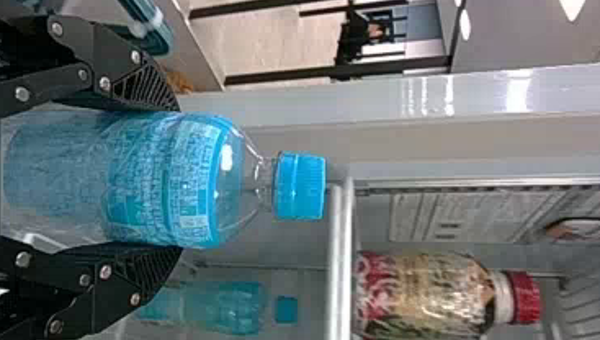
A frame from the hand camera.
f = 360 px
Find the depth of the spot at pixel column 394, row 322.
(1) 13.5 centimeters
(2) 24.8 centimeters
2

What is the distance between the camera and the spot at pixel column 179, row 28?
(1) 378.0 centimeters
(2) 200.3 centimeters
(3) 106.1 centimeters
3

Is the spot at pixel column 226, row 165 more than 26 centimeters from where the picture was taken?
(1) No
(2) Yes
1

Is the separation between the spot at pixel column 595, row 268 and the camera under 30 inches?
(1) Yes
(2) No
1

